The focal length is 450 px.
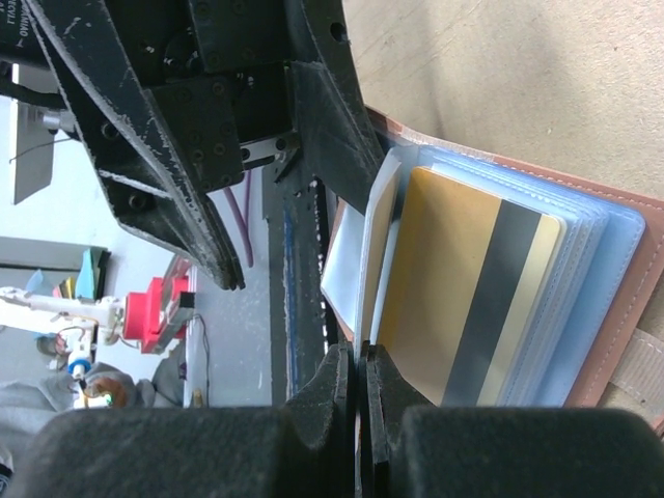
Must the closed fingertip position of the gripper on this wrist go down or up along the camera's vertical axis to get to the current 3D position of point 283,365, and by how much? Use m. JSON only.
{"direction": "down", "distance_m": 0.067}

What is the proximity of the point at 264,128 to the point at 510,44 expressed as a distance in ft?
0.41

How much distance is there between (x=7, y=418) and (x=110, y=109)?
1537mm

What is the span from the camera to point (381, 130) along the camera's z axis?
189 millimetres

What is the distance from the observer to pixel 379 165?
0.550 ft

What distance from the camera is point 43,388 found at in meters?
1.51

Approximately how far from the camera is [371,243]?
14.7 centimetres

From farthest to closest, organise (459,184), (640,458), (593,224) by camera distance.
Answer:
(459,184) > (593,224) > (640,458)

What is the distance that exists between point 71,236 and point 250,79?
3010 mm

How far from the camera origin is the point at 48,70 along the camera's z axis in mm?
227

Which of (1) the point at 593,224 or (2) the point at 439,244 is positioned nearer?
(1) the point at 593,224

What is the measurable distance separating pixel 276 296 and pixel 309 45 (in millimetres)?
297

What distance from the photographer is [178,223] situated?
175 mm

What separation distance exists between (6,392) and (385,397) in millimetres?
1700

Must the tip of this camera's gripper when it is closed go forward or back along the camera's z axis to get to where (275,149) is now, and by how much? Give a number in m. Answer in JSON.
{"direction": "forward", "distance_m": 0.081}

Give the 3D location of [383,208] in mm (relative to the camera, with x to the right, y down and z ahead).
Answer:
(18, -14, 152)

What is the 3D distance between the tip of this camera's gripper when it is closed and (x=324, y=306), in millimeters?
209

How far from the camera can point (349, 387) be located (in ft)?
0.32

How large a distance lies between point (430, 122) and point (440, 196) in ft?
0.41

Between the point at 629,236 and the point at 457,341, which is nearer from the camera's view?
the point at 629,236

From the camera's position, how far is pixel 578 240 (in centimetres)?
12.2

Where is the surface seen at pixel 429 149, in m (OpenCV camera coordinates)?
(0.034, -0.035, 0.157)

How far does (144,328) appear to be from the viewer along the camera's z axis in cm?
107.2

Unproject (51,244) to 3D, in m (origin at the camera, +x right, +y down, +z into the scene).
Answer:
(-1.655, -0.027, 2.769)

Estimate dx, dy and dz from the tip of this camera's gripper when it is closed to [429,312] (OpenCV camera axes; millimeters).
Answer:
(26, -15, 12)

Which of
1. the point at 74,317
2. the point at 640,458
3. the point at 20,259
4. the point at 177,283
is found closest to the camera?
the point at 640,458

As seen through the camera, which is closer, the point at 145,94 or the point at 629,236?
the point at 629,236
